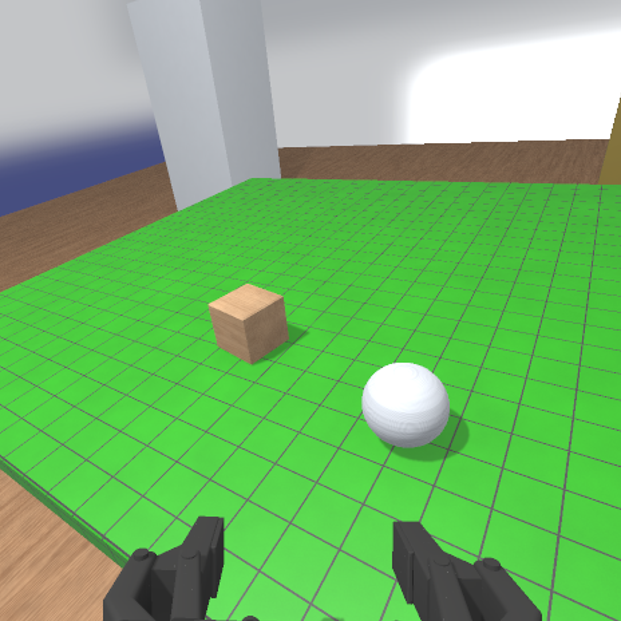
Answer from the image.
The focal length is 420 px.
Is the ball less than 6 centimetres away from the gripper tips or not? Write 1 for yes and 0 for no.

0

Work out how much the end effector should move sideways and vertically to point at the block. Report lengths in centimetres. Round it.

4 centimetres to the left, 7 centimetres up

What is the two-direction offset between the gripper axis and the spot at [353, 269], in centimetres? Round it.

8 centimetres to the right, 13 centimetres up

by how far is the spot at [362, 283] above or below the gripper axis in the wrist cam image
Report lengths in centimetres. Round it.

11 centimetres up

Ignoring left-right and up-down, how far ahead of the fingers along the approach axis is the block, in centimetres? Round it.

22 centimetres

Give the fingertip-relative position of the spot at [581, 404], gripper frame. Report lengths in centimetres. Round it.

20 centimetres to the right, 2 centimetres up, 15 centimetres forward

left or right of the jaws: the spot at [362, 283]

right

